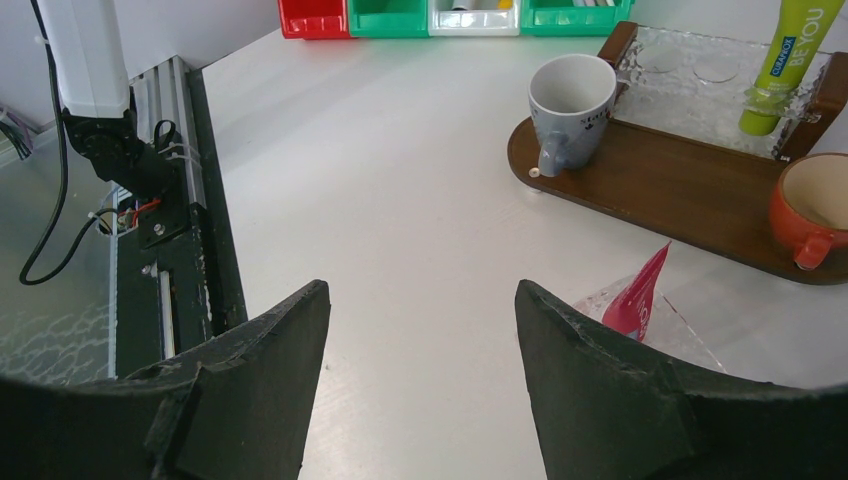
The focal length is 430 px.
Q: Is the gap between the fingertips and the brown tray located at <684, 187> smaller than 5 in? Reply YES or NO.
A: NO
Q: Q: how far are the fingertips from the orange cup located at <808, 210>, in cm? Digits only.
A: 31.4
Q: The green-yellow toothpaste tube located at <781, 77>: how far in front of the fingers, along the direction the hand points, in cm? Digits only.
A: 23.7
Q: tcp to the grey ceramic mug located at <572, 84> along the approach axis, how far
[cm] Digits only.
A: 25.8
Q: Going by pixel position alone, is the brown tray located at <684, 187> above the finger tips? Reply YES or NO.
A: YES
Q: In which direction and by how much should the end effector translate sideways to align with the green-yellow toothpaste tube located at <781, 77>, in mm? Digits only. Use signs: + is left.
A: -288
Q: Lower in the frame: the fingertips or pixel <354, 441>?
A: pixel <354, 441>
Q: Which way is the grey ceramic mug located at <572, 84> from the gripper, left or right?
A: right
